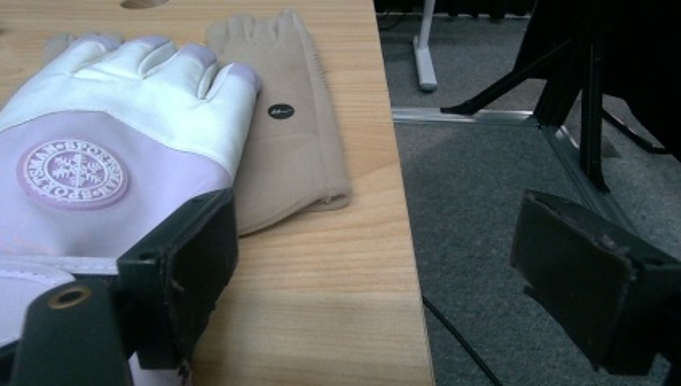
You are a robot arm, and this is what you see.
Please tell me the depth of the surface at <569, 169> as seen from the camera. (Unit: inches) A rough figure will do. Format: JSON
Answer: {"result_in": 43}
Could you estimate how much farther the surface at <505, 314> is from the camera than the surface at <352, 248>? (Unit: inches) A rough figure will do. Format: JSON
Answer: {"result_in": 24}
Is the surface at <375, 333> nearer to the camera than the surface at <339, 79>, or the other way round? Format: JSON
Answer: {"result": "surface at <375, 333>"}
